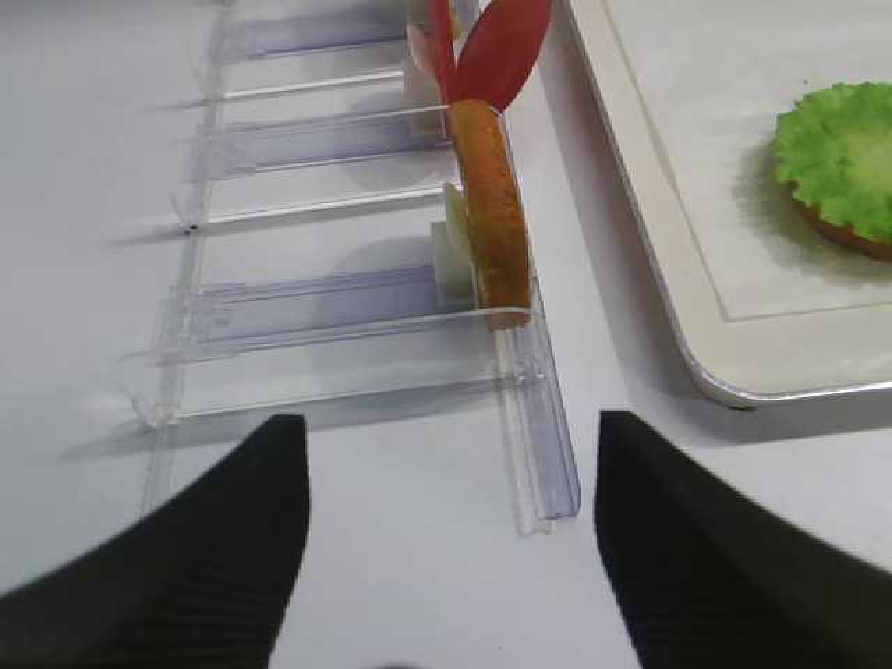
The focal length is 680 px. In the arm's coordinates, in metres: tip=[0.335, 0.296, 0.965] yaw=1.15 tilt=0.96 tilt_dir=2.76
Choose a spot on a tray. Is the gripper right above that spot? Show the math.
Tray: pixel (818, 354)
Spot straight below the gripper: (473, 616)
Offset right in the picture ≈ 0.158 m
Offset up in the picture ≈ 0.103 m
Picture right, in the arm's axes = (cos(yaw), sin(yaw)) = (cos(1.15), sin(1.15)) = (0.408, 0.913)
Picture up, in the arm's axes = (-sin(yaw), cos(yaw)) = (-0.913, 0.408)
Move = offset right × picture right + offset up × picture up = 0.158 × (0.408, 0.913) + 0.103 × (-0.913, 0.408) = (-0.030, 0.186) m
Target = tip + move = (0.335, 0.296) + (-0.030, 0.186) = (0.305, 0.482) m
Distance to move = √((-0.030)² + 0.186²) = 0.188 m
Lined up (within 0.02 m)? 0.188 ≥ 0.02, so no
